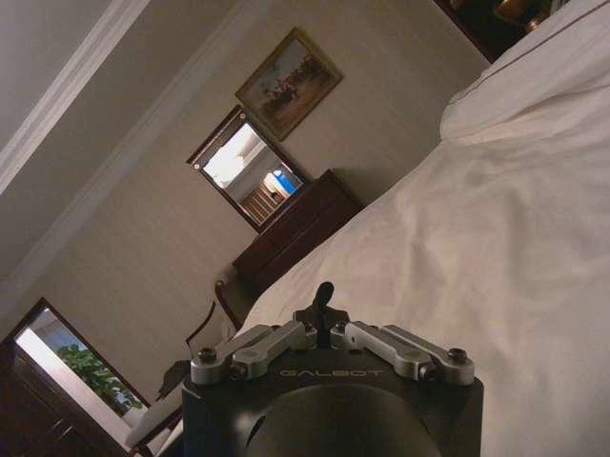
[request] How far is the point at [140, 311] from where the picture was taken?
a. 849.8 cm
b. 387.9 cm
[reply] b.
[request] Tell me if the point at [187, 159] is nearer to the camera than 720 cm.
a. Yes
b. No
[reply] a.
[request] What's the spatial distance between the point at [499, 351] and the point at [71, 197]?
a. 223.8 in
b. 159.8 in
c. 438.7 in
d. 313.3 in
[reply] b.
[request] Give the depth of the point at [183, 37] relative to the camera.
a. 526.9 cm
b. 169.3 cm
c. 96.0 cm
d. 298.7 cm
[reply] d.
